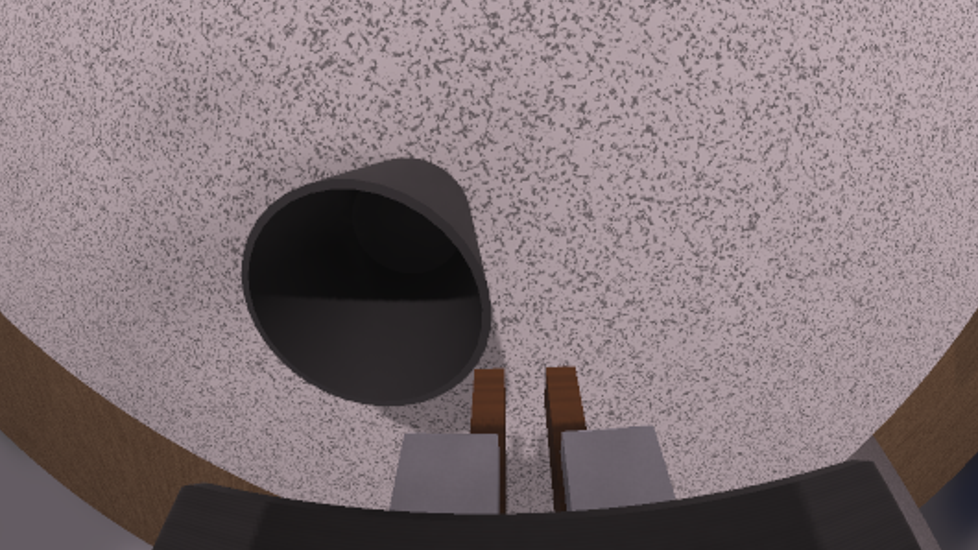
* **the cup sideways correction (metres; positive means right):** -0.069
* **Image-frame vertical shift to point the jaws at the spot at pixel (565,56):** up
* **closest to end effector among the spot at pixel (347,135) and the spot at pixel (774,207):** spot at pixel (347,135)
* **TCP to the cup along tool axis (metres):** 0.101
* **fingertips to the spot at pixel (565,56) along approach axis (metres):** 0.121
